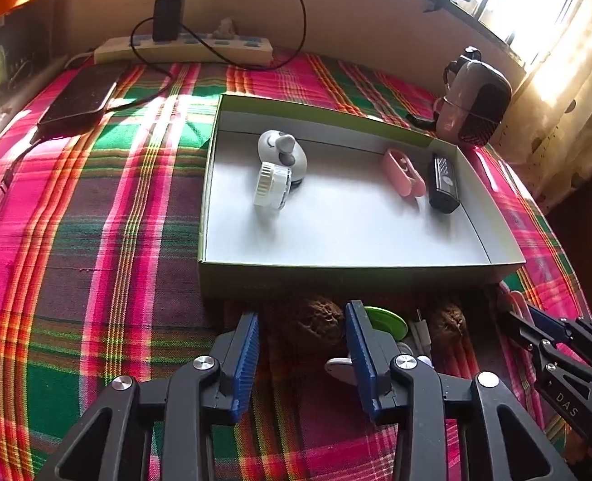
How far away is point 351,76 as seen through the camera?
0.396 m

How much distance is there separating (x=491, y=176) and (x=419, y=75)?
300 millimetres

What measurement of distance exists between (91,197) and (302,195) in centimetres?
14.8

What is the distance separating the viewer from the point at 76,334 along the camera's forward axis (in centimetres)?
10.3

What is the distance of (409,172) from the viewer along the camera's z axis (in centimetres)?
22.6

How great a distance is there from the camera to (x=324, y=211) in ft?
0.621

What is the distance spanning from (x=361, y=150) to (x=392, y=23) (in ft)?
1.216

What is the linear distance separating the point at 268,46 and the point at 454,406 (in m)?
0.422

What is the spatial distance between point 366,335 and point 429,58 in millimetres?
600

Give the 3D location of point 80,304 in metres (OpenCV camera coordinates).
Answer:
(-0.113, 0.034, 0.111)

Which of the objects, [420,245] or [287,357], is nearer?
[287,357]

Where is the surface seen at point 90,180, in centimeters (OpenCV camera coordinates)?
(-14.5, -4.2, 15.5)

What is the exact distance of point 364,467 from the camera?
0.101 metres

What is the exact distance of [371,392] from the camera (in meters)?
0.069

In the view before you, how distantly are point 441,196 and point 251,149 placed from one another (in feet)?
0.529

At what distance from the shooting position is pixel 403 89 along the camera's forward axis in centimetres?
44.3

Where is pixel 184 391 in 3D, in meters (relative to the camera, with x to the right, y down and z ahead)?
(-0.031, 0.041, 0.064)

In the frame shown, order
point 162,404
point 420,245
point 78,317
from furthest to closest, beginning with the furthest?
point 420,245 → point 78,317 → point 162,404

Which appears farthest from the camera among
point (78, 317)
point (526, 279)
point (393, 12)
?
point (393, 12)

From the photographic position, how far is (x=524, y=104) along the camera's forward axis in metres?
0.504

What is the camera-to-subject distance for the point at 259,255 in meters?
0.156

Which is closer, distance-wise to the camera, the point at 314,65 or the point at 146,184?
the point at 146,184

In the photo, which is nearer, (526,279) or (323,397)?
(323,397)
